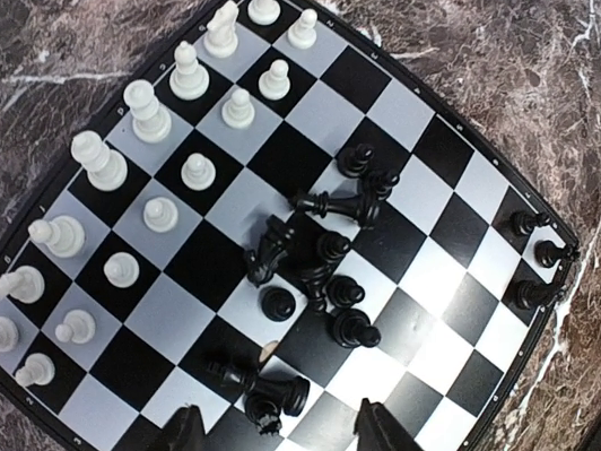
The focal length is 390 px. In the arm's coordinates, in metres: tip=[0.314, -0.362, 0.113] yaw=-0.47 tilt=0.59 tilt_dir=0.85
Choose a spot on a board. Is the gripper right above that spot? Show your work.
Board: at (441, 266)
Going straight down, the gripper lands at: (251, 359)
Error right in the image ≈ 0.102 m
Error up in the image ≈ 0.040 m
Image right, in the arm's axes = (cos(yaw), sin(yaw)) = (cos(-0.47), sin(-0.47)) = (0.892, -0.453)
Image up, in the arm's axes = (-sin(yaw), cos(yaw)) = (0.453, 0.892)
Move = error right * image right + error up * image up = 0.102 * (0.892, -0.453) + 0.040 * (0.453, 0.892) = (0.109, -0.011) m
Goal = tip + move = (0.314, -0.362) + (0.109, -0.011) = (0.423, -0.373) m
Distance to move = sqrt(0.109^2 + (-0.011)^2) = 0.110 m
Lined up (within 0.02 m)? 0.110 >= 0.02, so no
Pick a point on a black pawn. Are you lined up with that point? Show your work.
Black pawn: at (353, 329)
Going straight down, the gripper lands at: (251, 359)
Error right in the image ≈ 0.043 m
Error up in the image ≈ 0.015 m
Image right, in the arm's axes = (cos(yaw), sin(yaw)) = (cos(-0.47), sin(-0.47)) = (0.892, -0.453)
Image up, in the arm's axes = (-sin(yaw), cos(yaw)) = (0.453, 0.892)
Move = error right * image right + error up * image up = 0.043 * (0.892, -0.453) + 0.015 * (0.453, 0.892) = (0.045, -0.006) m
Goal = tip + move = (0.314, -0.362) + (0.045, -0.006) = (0.359, -0.368) m
Distance to move = sqrt(0.045^2 + (-0.006)^2) = 0.045 m
Lined up (within 0.02 m)? 0.045 >= 0.02, so no
